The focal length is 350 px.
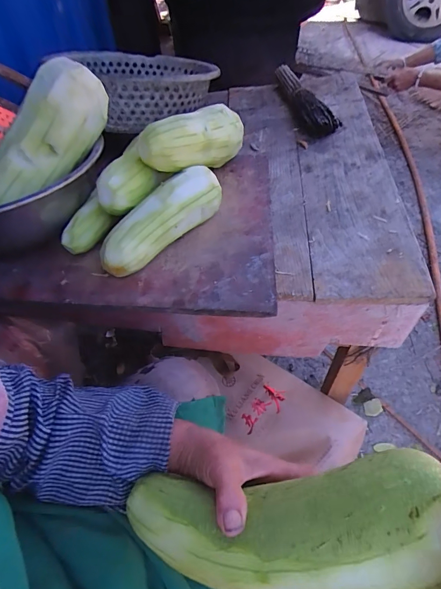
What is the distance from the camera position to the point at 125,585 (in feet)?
1.087

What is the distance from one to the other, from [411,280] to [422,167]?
1.439 meters

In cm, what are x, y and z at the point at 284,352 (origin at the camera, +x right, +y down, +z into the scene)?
(10.7, 9.7, 59.4)

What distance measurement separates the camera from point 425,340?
1.008m

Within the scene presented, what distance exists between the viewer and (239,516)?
272mm

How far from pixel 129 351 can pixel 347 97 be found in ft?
2.854

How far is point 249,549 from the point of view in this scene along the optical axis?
0.261 meters

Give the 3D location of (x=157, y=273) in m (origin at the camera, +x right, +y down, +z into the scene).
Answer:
(-0.084, -0.028, 0.473)

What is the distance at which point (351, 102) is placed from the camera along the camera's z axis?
2.730 feet

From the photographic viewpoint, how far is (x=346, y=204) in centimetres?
59.5

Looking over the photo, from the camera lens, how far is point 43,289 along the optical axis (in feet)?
1.504

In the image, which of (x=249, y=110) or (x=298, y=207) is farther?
(x=249, y=110)

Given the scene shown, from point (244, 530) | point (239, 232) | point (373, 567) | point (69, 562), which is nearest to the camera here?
point (373, 567)

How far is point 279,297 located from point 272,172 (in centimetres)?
31.2

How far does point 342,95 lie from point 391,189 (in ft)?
1.349

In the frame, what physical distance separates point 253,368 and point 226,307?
347 mm

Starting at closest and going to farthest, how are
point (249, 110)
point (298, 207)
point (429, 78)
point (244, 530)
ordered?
point (244, 530), point (298, 207), point (249, 110), point (429, 78)

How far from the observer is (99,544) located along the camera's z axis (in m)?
0.349

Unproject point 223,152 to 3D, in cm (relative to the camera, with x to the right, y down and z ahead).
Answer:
(0.6, -23.3, 58.1)

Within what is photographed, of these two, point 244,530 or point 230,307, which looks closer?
point 244,530

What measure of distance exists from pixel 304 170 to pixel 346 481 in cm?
56.7

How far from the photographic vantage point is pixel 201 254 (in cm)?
49.6

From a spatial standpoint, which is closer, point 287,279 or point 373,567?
point 373,567
